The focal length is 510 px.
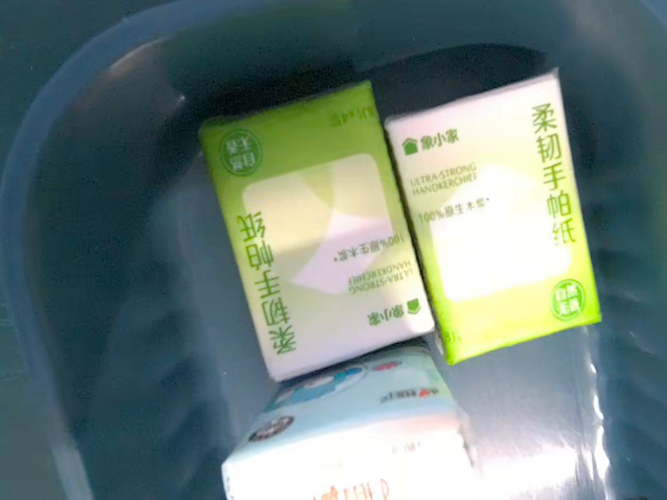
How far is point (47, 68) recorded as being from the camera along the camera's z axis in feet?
0.57

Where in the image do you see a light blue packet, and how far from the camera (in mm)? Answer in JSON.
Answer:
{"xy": [351, 482], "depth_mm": 116}

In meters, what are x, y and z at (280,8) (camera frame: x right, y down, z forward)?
(-0.011, -0.049, 0.111)

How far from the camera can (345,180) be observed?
5.76 inches

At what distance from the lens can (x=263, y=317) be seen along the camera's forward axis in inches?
6.07

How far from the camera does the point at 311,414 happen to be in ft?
0.44

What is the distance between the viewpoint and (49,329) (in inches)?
4.97

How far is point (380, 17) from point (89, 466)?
0.12m

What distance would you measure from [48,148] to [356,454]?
0.09 m

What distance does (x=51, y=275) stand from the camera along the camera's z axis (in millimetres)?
126

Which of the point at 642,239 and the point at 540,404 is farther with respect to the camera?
the point at 540,404

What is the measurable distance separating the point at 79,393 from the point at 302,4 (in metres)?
0.10

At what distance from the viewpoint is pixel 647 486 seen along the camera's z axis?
0.17m

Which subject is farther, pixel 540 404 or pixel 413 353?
pixel 540 404

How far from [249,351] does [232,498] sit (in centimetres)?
6.8

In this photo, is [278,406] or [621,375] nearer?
[278,406]

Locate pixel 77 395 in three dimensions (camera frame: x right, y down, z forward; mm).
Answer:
(-60, 32, 134)

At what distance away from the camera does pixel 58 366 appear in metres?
0.13
